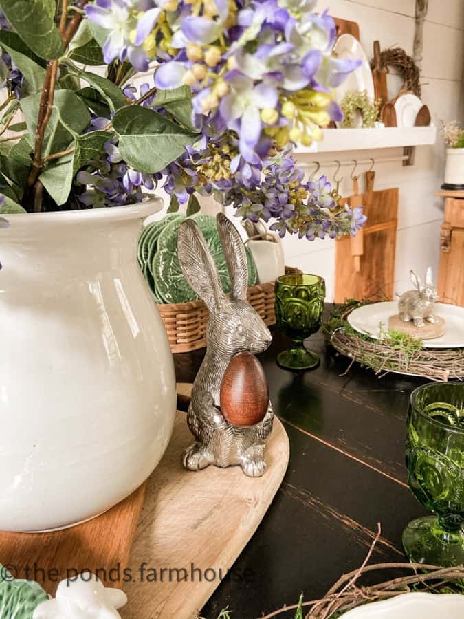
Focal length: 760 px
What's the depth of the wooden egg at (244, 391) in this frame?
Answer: 83.8 cm from the camera.
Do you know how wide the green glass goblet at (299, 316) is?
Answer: I'd say 6.9 cm.
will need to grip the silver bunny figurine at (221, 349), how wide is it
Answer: 7.2 cm
